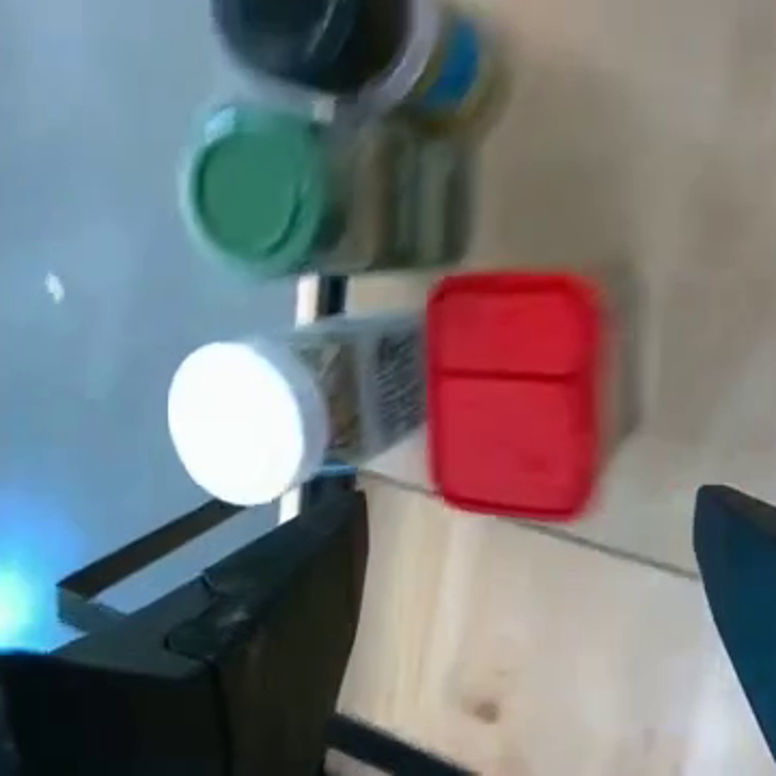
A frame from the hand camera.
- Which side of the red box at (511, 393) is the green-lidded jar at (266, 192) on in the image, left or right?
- left
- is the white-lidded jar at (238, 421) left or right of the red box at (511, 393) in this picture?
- left
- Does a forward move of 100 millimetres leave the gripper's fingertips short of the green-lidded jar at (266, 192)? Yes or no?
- no
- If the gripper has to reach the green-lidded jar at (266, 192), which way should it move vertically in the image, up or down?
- up
